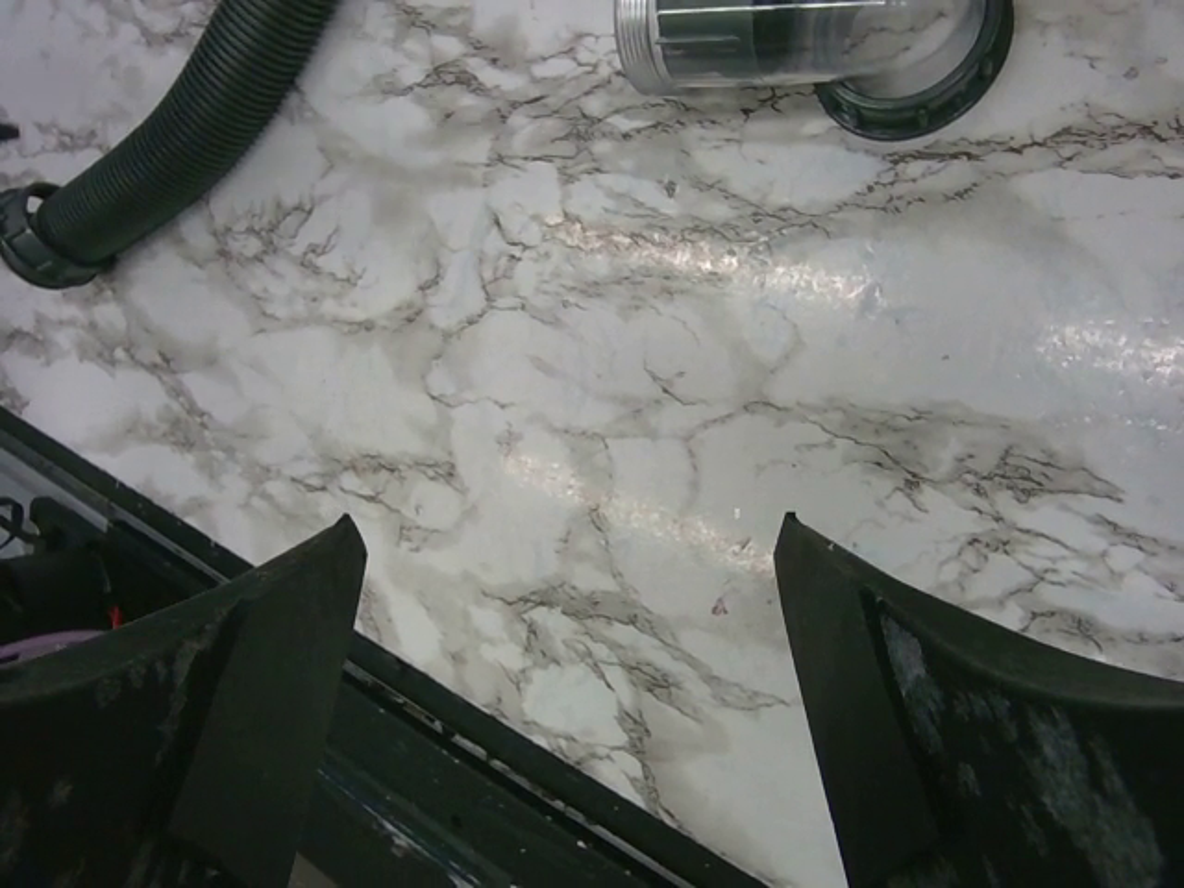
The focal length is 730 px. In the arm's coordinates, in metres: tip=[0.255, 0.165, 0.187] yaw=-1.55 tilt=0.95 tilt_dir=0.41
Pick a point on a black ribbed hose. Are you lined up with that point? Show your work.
Black ribbed hose: at (256, 45)
Spot straight below the gripper: (777, 484)
Gap right in the picture ≈ -0.266 m
Gap up in the picture ≈ 0.234 m
Picture right, in the arm's axes = (cos(yaw), sin(yaw)) = (cos(-1.55), sin(-1.55)) = (0.021, -1.000)
Picture up, in the arm's axes = (-sin(yaw), cos(yaw)) = (1.000, 0.021)
Move = gap right * picture right + gap up * picture up = -0.266 * (0.021, -1.000) + 0.234 * (1.000, 0.021) = (0.228, 0.271) m
New position = tip + move = (0.255, 0.165) + (0.228, 0.271) = (0.483, 0.436) m
Distance to move = sqrt(0.228^2 + 0.271^2) = 0.354 m
Lined up (within 0.02 m)? 0.354 >= 0.02, so no
